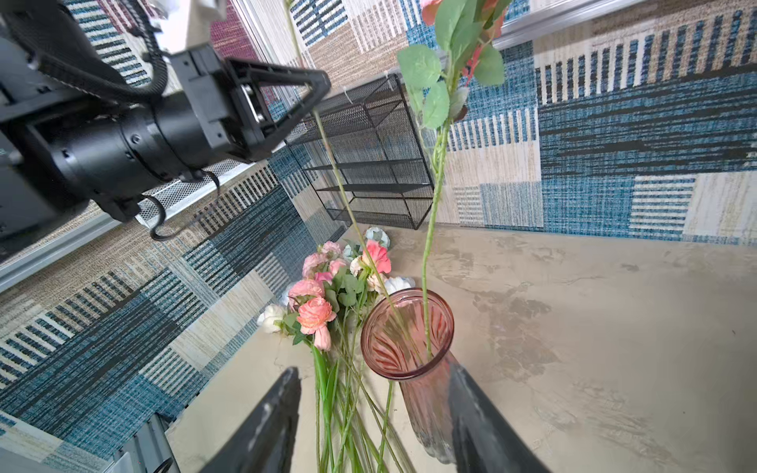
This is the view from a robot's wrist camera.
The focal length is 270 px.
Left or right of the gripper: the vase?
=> right
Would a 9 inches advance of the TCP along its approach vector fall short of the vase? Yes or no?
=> no
